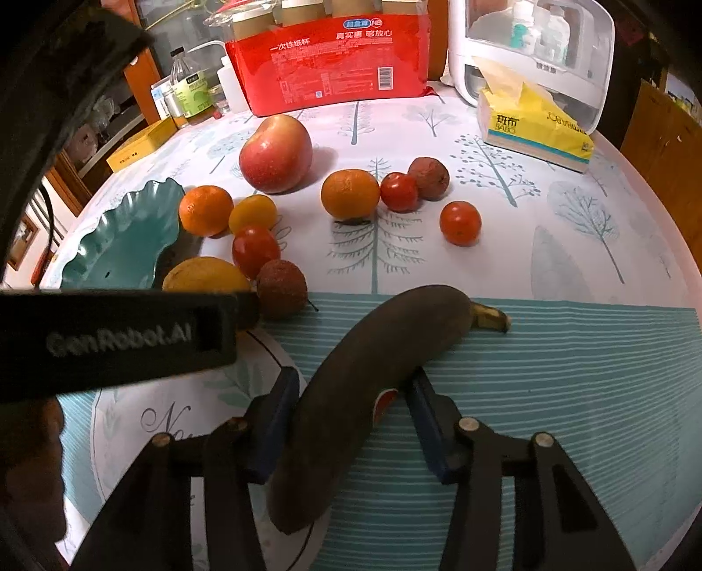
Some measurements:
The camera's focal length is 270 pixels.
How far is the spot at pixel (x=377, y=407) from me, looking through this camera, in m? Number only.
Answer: 0.098
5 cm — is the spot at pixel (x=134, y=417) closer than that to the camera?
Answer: No
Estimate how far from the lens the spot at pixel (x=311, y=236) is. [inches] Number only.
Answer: 7.2
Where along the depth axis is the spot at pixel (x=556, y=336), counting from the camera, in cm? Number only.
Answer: 12.6
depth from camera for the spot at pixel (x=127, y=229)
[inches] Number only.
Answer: 8.9
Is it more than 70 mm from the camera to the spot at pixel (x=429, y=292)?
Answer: Yes
